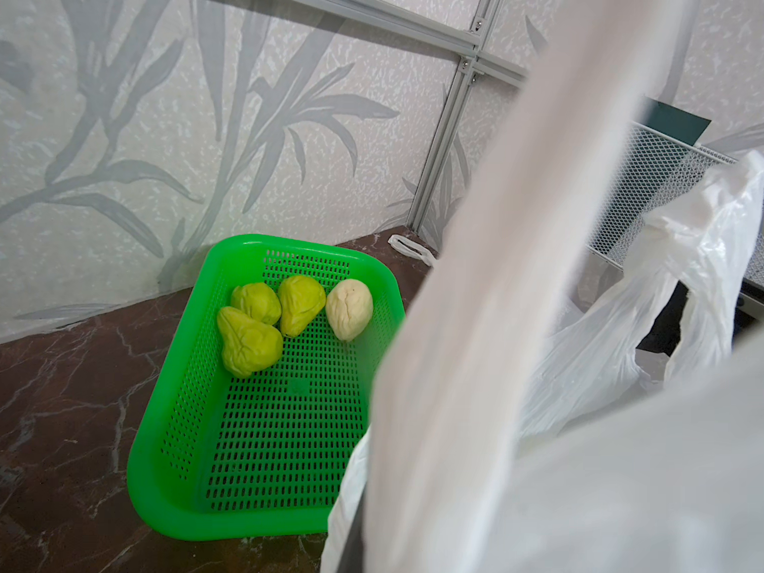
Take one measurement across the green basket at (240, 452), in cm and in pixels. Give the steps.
Physical size ≈ 37.9 cm
Edges: (210, 539), (322, 245)
Size in pixels = sqrt((322 - 210)^2 + (539 - 245)^2) = 315 px
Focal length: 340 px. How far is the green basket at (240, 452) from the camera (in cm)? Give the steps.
Depth = focal length * physical size / size in pixels = 340 * 37.9 / 315 = 40.9 cm
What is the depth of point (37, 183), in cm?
36.6
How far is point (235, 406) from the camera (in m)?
0.415
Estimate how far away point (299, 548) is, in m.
0.337
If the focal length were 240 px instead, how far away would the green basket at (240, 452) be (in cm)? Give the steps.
Depth = focal length * physical size / size in pixels = 240 * 37.9 / 315 = 28.9 cm
